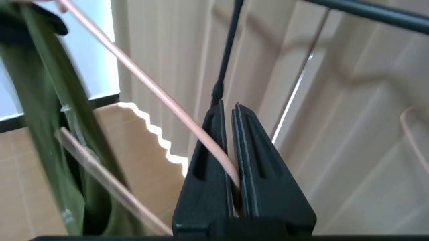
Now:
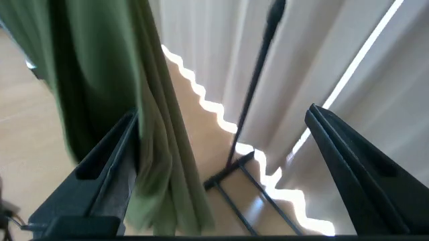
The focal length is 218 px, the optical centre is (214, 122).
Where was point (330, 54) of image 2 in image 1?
[266, 119]
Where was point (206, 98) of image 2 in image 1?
[171, 153]
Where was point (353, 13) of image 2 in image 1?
[276, 92]
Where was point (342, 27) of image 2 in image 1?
[270, 100]
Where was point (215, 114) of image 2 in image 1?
[180, 165]
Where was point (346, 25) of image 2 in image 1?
[273, 99]
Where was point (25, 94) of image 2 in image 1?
out of view
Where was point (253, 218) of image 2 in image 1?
out of view
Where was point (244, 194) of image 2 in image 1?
out of view
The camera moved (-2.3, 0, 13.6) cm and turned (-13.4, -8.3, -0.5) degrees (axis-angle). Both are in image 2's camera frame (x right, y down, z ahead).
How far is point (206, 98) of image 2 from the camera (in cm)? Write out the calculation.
Match in image 1: (171, 153)
Lens distortion: small
Without the rotation = (171, 153) rotated by (13.4, 8.3, 0.5) degrees = (203, 101)
Disparity in x = 203 − 206 = -3 px, too small to triangulate
Depth ≈ 142.6 cm
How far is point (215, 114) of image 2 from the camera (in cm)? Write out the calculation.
Match in image 1: (180, 165)
Lens distortion: small
Without the rotation = (180, 165) rotated by (13.4, 8.3, 0.5) degrees = (212, 113)
Disparity in x = 212 − 215 = -3 px, too small to triangulate
Depth ≈ 138.2 cm
